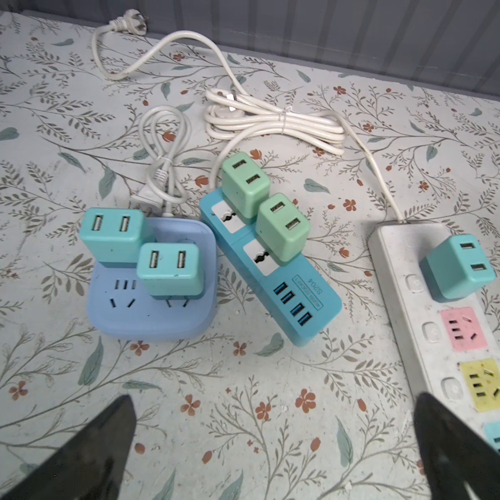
Give the horizontal offset in the image from the fingertips to the blue strip at (288, 294).
Looks like 1.6 cm right.
Estimate the left/right move needed to align the gripper with the blue square adapter at (151, 319).
Roughly 9.2 cm left.
Compute the depth of the blue strip at (288, 294) in camera coordinates.
24.3 cm or so.
What forward distance along the gripper's pointing direction separates the fingertips from the blue square adapter at (151, 319)?
Around 11.1 cm forward.
